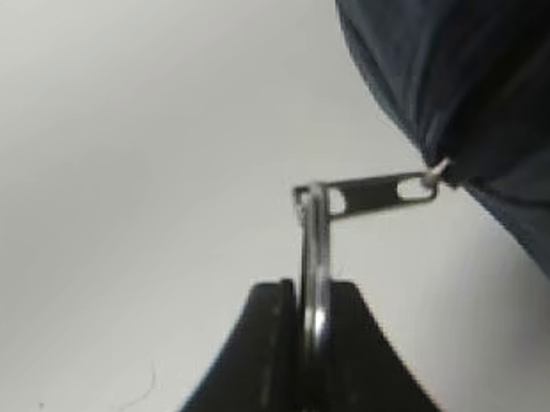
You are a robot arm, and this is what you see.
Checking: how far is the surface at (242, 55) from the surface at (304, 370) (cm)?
16.6 cm
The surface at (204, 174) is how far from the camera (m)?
0.246 m
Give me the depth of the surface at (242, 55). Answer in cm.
25.4 cm
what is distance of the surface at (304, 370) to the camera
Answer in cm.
10.2 cm
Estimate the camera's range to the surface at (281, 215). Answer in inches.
9.4 in
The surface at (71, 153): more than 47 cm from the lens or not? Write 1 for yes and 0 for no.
0
